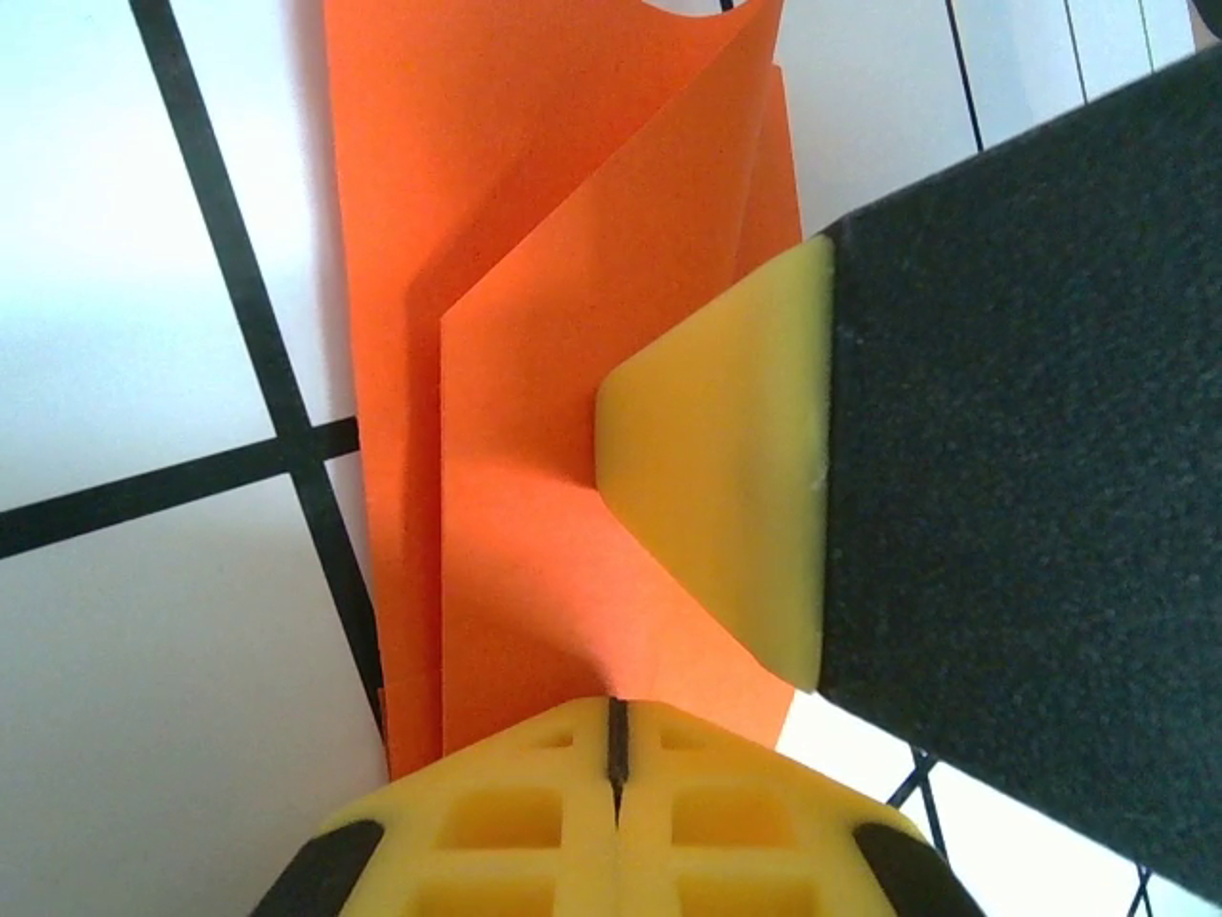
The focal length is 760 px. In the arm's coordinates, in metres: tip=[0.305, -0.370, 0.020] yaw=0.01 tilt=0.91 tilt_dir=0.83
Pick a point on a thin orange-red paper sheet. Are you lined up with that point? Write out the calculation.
Thin orange-red paper sheet: pixel (566, 170)
Where the gripper would land, going straight down: (618, 738)
Error right in the picture ≈ -0.005 m
Error up in the picture ≈ 0.077 m
Picture right, in the arm's axes = (cos(yaw), sin(yaw)) = (cos(0.01), sin(0.01)) = (1.000, 0.010)
Picture up, in the arm's axes = (-sin(yaw), cos(yaw)) = (-0.010, 1.000)
Move = error right · picture right + error up · picture up = -0.005 · (1.000, 0.010) + 0.077 · (-0.010, 1.000) = (-0.006, 0.077) m
Goal = tip + move = (0.305, -0.370) + (-0.006, 0.077) = (0.299, -0.293) m
Distance to move = √((-0.006)² + 0.077²) = 0.077 m
Lined up (within 0.02 m)? 0.077 ≥ 0.02, so no
